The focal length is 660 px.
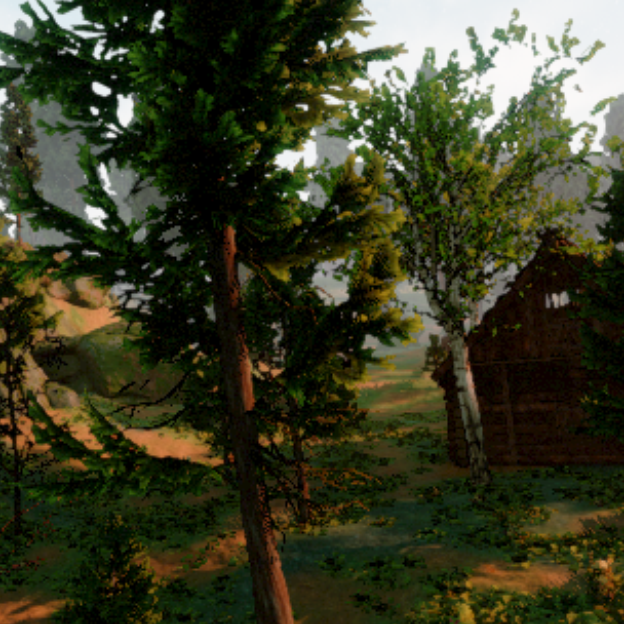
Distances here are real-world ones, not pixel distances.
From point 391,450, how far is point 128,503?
11586 mm

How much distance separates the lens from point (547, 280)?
2413 cm

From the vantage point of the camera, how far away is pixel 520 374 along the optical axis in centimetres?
2421

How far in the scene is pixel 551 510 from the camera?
18.7m

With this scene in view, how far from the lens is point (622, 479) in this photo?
21.1 meters

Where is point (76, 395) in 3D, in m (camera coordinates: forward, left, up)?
(36.95, 13.70, -4.79)

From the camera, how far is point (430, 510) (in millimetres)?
19615

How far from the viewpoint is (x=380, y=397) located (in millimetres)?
45137

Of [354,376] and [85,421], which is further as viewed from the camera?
[85,421]

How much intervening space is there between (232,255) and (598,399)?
396 inches

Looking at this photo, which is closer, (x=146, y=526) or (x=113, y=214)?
(x=113, y=214)

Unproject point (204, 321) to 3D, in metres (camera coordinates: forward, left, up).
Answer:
(13.86, 2.35, -0.19)

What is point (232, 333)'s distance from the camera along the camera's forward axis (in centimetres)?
1147

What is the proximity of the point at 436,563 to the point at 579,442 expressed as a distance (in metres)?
9.74

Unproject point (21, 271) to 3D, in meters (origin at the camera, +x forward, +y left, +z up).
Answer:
(9.13, 4.22, 0.58)

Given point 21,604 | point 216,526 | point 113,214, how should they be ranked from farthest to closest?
point 216,526 > point 21,604 > point 113,214

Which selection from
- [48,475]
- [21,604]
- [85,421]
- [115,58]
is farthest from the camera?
[85,421]

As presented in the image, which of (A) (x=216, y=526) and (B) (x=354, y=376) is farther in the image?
(A) (x=216, y=526)

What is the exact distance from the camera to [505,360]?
2425cm

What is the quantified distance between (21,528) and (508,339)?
58.7 feet

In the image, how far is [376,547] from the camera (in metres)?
17.3

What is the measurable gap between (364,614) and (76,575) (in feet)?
26.5

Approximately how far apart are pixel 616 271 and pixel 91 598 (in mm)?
13731
